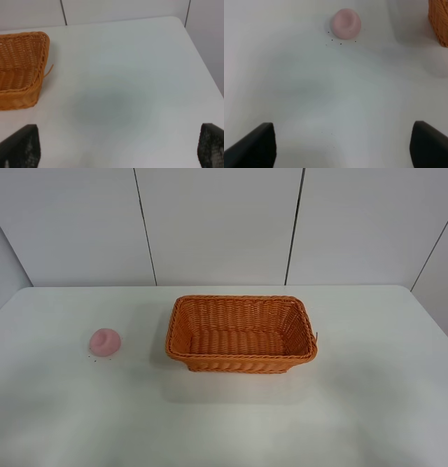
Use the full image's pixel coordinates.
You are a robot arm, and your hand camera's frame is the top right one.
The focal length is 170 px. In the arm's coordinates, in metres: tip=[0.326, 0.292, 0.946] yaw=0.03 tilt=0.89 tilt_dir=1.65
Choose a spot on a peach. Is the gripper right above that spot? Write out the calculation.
Peach: at (346, 23)
Going straight down, the gripper lands at: (341, 158)
Error right in the image: about 0.011 m
Error up in the image: about 0.226 m
Image right, in the arm's axes = (cos(yaw), sin(yaw)) = (cos(0.03), sin(0.03)) = (1.000, 0.030)
Image up, in the arm's axes = (-sin(yaw), cos(yaw)) = (-0.030, 1.000)
Move = error right * image right + error up * image up = 0.011 * (1.000, 0.030) + 0.226 * (-0.030, 1.000) = (0.004, 0.226) m
New position = tip + move = (0.326, 0.292) + (0.004, 0.226) = (0.330, 0.518) m
Length of the move = sqrt(0.004^2 + 0.226^2) = 0.226 m
Lined up (within 0.02 m)? 0.226 >= 0.02, so no
